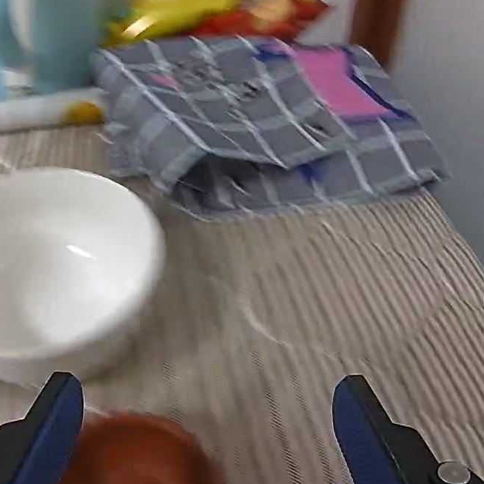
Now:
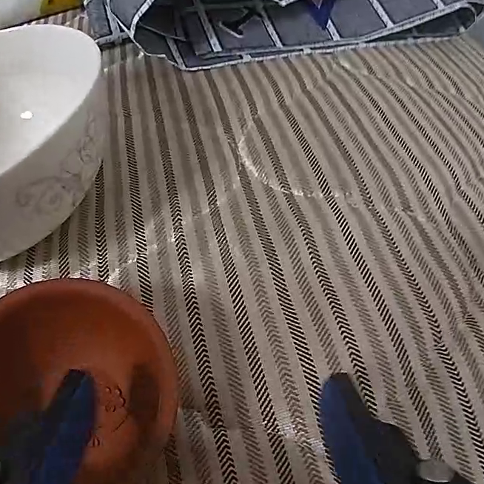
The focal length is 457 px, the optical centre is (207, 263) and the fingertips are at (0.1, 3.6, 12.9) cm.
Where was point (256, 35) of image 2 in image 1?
[255, 189]
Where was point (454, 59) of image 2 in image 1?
[415, 220]
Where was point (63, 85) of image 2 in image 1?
[118, 249]
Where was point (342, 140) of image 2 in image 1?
[320, 297]
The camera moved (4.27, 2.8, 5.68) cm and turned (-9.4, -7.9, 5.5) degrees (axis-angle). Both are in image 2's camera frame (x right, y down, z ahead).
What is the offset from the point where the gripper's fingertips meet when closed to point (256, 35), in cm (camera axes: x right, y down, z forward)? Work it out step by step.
Match in image 1: (255, 189)
Lens distortion: too large to triangulate
Estimated depth ≈ 25.2 cm
Right of the camera ≈ 3.0 cm
Down from the camera ≈ -13.9 cm
From the fingertips = (right, down, depth) − fingertips = (3.0, -13.9, 25.2) − (0.1, 3.6, 12.9) = (2.9, -17.5, 12.3) cm
Between the fingers? no
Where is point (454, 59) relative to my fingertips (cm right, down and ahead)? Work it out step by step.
Match in image 1: (415, 220)
Lens distortion: too large to triangulate
Estimated depth ≈ 24.8 cm
Right of the camera ≈ 16.4 cm
Down from the camera ≈ -13.5 cm
From the fingertips = (right, down, depth) − fingertips = (16.4, -13.5, 24.8) − (0.1, 3.6, 12.9) = (16.3, -17.1, 11.9) cm
Between the fingers? no
